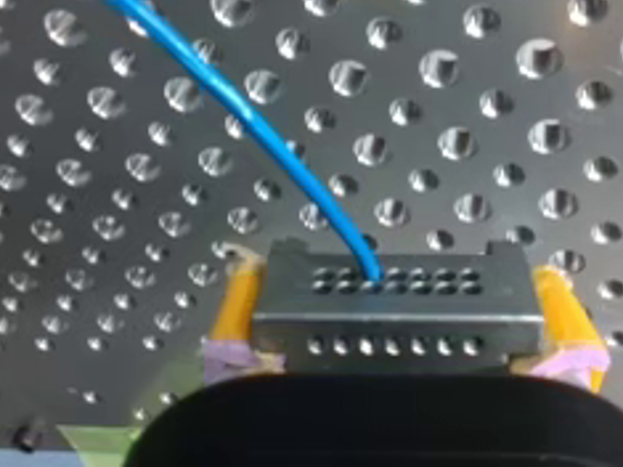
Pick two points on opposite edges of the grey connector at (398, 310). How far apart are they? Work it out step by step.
Real size ≈ 4.3 cm
Edges: (255, 310), (542, 310)
Size in the image = 542 - 255 = 287 px
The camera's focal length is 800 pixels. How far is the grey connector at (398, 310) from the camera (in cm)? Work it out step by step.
Depth = focal length * real size / size in the image = 800 * 4.3 / 287 = 12.0 cm
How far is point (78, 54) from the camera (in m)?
0.18
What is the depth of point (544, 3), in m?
0.15
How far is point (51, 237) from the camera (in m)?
0.23
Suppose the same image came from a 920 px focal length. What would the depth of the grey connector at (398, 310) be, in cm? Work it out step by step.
Depth = focal length * real size / size in the image = 920 * 4.3 / 287 = 13.8 cm
